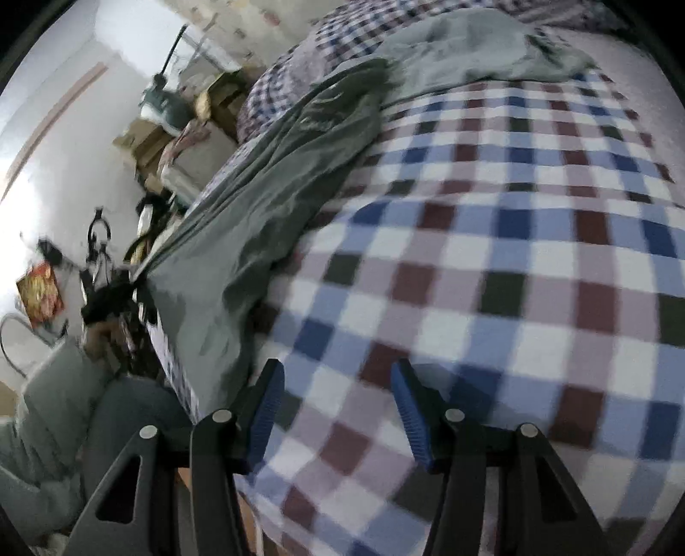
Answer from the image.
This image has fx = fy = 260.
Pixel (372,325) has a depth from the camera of 6 in.
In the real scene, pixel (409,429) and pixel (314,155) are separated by 12 in, point to point.
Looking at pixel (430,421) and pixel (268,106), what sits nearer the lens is pixel (430,421).
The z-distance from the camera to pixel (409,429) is 3 in.
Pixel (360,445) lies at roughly 5 in from the camera.
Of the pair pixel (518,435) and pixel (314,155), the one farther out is pixel (314,155).
